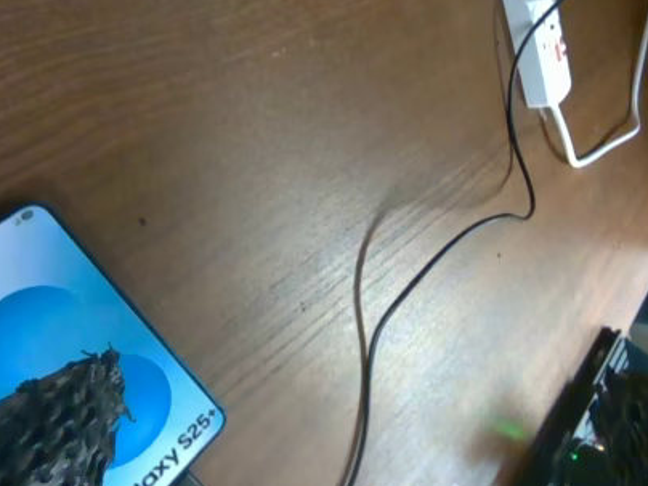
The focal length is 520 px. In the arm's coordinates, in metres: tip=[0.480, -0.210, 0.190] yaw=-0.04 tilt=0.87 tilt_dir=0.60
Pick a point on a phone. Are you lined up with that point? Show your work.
Phone: at (13, 308)
Where the gripper would land if lowered straight down: (77, 283)
Offset right in the image ≈ -0.024 m
Offset up in the image ≈ -0.009 m
Image right, in the arm's axes = (cos(yaw), sin(yaw)) = (cos(-0.04), sin(-0.04)) = (0.999, -0.040)
Image up, in the arm's axes = (-sin(yaw), cos(yaw)) = (0.040, 0.999)
Move = offset right · image right + offset up · image up = -0.024 · (0.999, -0.040) + (-0.009) · (0.040, 0.999) = (-0.024, -0.008) m
Goal = tip + move = (0.480, -0.210) + (-0.024, -0.008) = (0.456, -0.218) m
Distance to move = √((-0.024)² + (-0.008)²) = 0.025 m
Lined up (within 0.02 m)? 0.025 ≥ 0.02, so no
